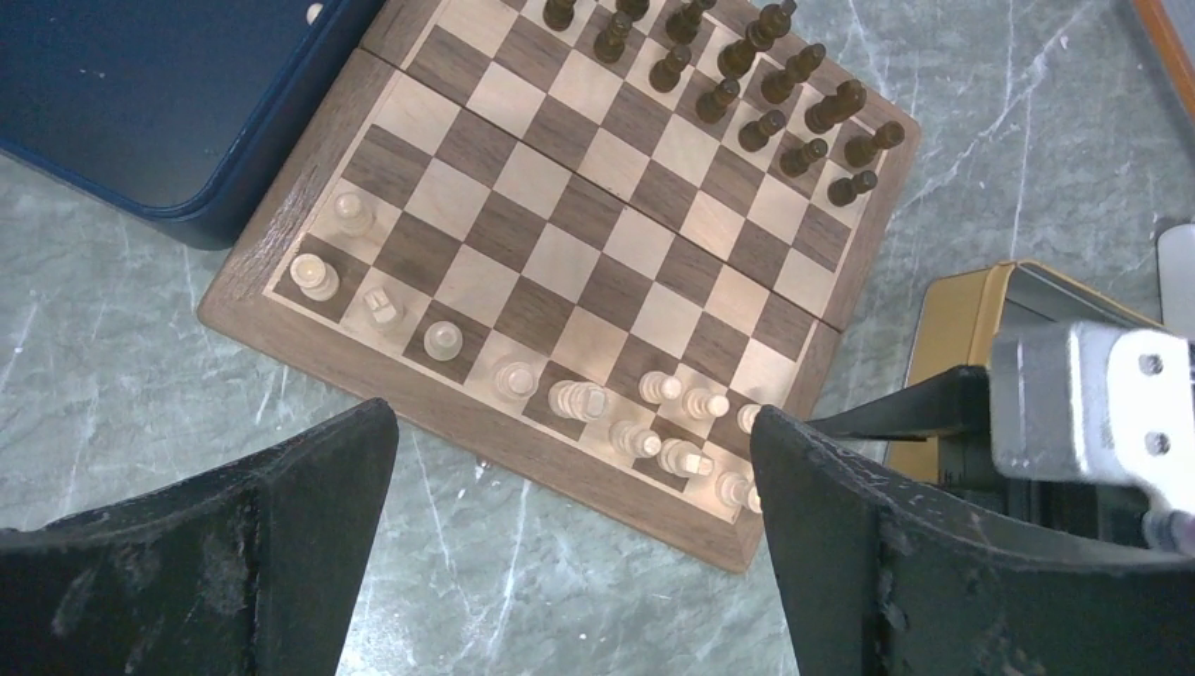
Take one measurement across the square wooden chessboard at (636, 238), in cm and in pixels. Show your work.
True size ≈ 28.6 cm
Endpoints: (328, 95), (839, 333)
Size in the image = √((839 − 328)² + (333 − 95)²) = 564 px
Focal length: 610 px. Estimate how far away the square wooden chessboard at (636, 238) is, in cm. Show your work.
Distance from the camera = focal length × true size ÷ size in the image = 610 × 28.6 ÷ 564 = 30.9 cm
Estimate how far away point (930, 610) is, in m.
0.069
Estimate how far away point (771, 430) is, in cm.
13.1
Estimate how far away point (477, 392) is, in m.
0.284
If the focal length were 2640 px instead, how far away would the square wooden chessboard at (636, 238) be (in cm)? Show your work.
Distance from the camera = focal length × true size ÷ size in the image = 2640 × 28.6 ÷ 564 = 133.9 cm
